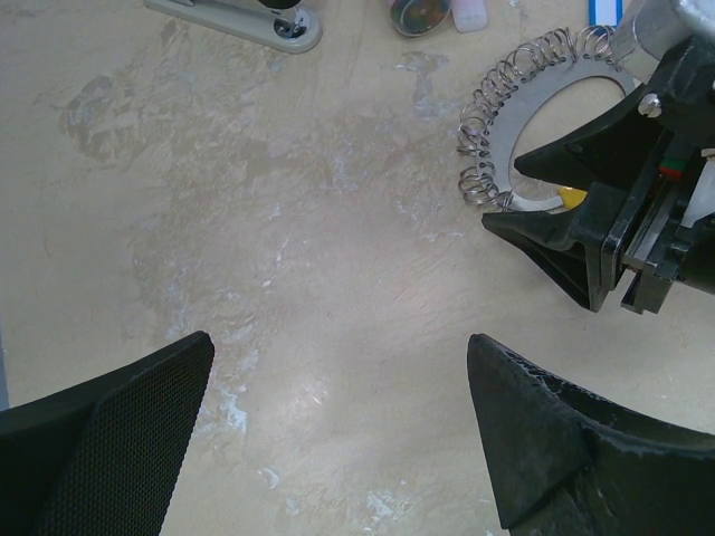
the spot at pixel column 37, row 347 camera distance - 0.307 m.
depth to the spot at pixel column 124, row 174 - 0.327 m.
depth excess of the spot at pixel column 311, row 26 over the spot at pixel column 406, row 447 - 0.059 m.
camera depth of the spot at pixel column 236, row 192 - 0.315 m.
